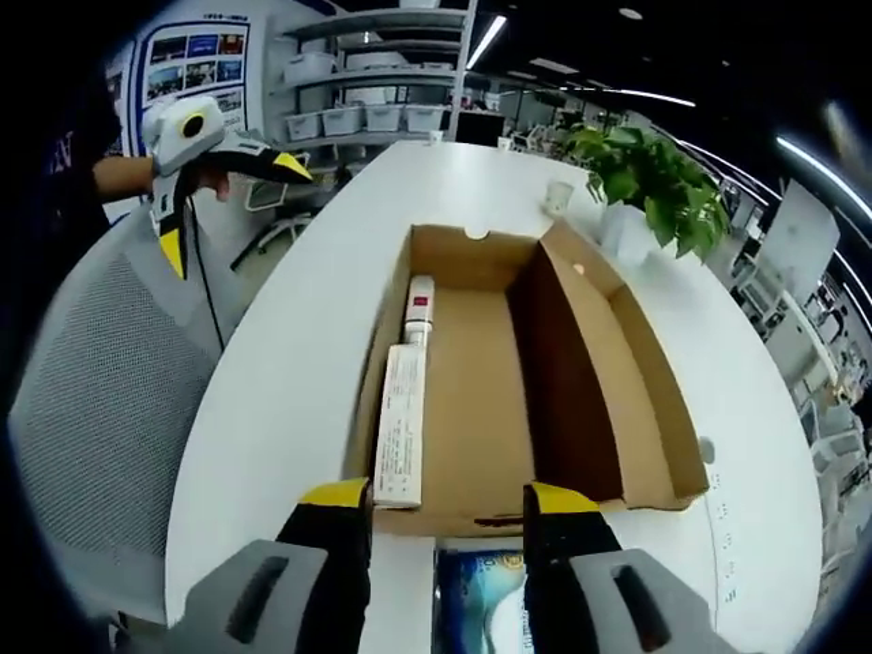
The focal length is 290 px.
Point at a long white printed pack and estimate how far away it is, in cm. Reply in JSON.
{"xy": [399, 429], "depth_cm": 16.8}
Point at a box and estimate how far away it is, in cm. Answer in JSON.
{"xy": [478, 409], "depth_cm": 25.6}
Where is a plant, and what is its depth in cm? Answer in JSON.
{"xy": [654, 177], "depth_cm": 34.7}
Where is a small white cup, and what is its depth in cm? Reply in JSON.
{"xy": [559, 198], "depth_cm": 59.3}
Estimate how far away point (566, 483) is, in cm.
18.9
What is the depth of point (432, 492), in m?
0.201
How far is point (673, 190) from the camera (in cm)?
33.7
